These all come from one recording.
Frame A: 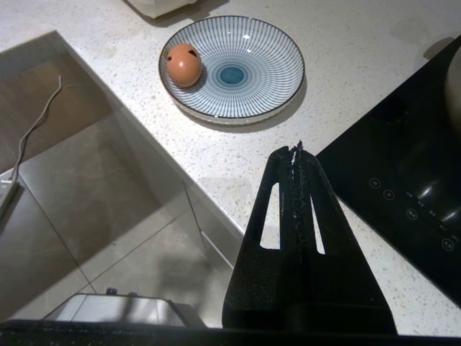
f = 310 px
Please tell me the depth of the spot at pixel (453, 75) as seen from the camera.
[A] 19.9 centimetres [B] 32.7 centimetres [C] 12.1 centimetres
[B]

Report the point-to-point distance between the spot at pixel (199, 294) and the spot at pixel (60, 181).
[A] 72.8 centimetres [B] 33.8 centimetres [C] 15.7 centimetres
[A]

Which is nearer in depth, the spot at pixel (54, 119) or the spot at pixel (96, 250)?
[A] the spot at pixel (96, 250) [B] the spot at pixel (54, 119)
[A]

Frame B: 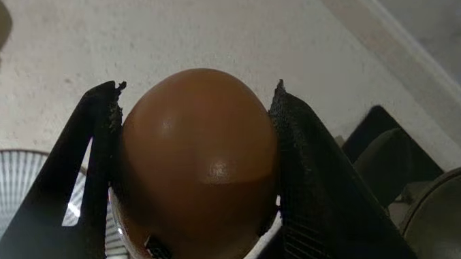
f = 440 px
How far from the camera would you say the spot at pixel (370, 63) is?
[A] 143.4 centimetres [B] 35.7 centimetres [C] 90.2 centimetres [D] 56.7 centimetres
[D]

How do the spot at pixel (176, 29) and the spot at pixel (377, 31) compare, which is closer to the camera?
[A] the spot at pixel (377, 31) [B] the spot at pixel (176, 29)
[B]

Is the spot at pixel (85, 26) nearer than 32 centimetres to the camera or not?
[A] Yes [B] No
[B]

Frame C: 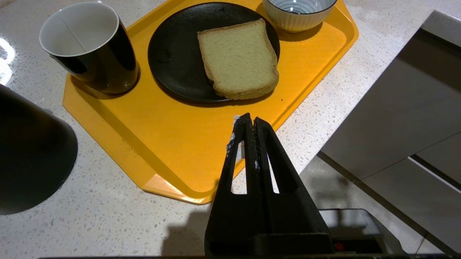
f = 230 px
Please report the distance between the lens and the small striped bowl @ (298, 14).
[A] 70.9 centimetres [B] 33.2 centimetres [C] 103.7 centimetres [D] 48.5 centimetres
[B]

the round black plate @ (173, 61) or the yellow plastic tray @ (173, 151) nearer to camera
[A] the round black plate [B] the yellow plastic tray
[B]

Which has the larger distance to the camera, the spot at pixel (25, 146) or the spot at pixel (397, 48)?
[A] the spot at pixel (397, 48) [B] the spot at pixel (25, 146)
[A]

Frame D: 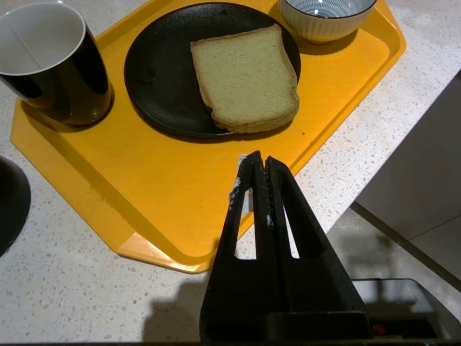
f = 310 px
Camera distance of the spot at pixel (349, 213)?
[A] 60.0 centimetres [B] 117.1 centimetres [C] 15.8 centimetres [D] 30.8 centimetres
[B]

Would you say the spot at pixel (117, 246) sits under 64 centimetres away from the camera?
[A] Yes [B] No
[A]

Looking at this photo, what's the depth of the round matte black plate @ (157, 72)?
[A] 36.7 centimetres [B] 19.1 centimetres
[A]

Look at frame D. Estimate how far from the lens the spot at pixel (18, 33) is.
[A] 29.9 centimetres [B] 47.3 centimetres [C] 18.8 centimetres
[A]

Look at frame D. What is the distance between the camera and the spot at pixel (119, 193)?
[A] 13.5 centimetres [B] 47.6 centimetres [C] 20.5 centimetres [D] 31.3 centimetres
[D]

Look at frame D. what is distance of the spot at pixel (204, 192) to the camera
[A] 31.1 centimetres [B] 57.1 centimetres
[A]

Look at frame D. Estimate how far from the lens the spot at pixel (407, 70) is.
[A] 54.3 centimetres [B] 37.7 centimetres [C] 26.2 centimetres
[B]

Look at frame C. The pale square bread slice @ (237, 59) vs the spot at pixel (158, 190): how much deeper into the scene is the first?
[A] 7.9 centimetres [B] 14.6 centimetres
[A]

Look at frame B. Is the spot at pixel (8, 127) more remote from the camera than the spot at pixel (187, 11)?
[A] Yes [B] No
[B]

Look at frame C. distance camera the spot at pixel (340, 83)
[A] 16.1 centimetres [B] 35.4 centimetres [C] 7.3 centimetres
[B]

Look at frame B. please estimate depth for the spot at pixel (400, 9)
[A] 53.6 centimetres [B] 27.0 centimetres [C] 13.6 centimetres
[A]

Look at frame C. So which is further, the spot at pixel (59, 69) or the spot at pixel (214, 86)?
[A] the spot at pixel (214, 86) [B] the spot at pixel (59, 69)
[B]

